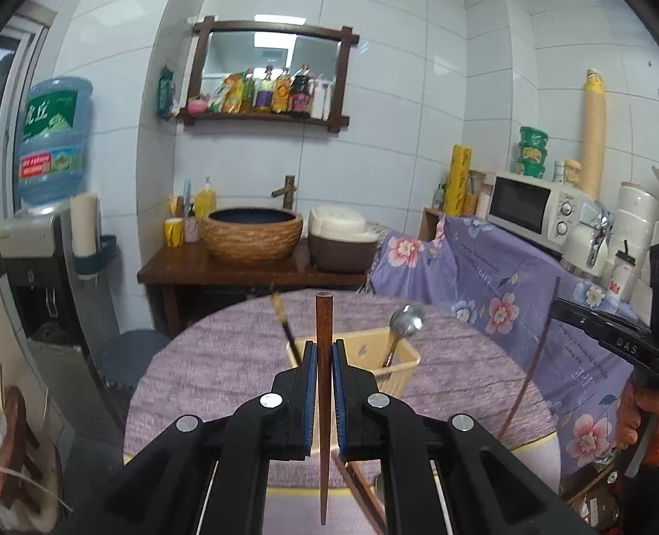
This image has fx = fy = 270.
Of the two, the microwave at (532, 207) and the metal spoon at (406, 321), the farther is the microwave.
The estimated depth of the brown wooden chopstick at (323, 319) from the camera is 0.108 m.
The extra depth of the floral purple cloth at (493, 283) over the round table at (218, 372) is 0.483 m.
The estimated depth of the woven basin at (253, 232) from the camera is 0.820 m.
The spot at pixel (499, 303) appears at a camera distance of 0.841 m.
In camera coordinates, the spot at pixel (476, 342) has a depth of 0.580 m.
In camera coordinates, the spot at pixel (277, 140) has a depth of 1.118 m.
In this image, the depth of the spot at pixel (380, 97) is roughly 1.137 m.
